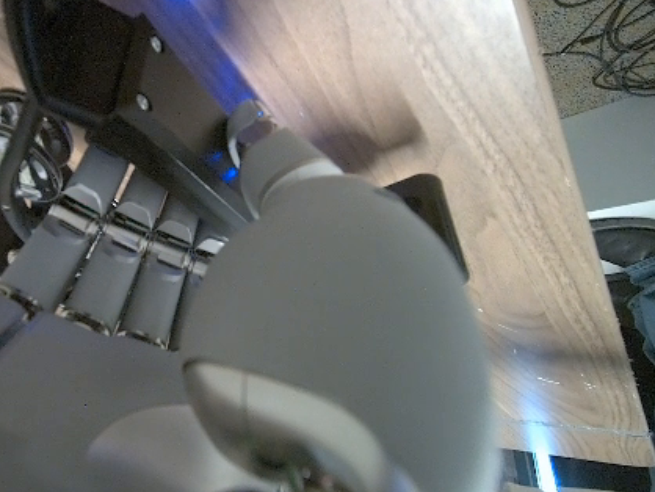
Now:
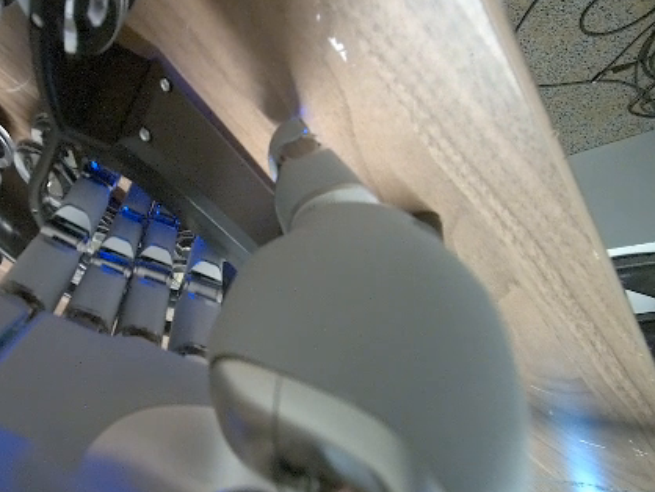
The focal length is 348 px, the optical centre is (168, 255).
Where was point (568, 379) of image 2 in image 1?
[532, 315]
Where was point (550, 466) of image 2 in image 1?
[509, 406]
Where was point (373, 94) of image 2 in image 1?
[373, 11]
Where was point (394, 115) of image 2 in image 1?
[391, 34]
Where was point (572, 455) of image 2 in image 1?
[529, 393]
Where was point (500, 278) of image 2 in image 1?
[479, 211]
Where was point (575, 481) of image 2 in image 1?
[529, 420]
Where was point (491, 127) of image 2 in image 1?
[482, 46]
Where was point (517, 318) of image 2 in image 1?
[492, 254]
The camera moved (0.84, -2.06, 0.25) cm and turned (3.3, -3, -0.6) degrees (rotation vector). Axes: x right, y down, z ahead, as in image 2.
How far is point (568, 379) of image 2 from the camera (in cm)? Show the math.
Same point in image 1: (532, 315)
Lens distortion: small, but non-square pixels can throw off triangulation
Estimated depth ≈ 24.3 cm
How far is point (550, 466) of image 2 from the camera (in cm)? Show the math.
Same point in image 1: (509, 406)
Lens distortion: small, but non-square pixels can throw off triangulation
Estimated depth ≈ 39.6 cm
